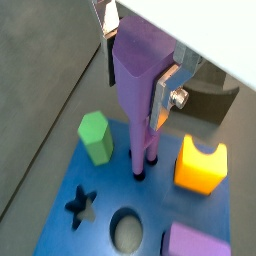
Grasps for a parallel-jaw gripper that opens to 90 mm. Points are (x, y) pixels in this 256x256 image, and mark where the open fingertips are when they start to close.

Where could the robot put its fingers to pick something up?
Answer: [[78, 153], [117, 131]]

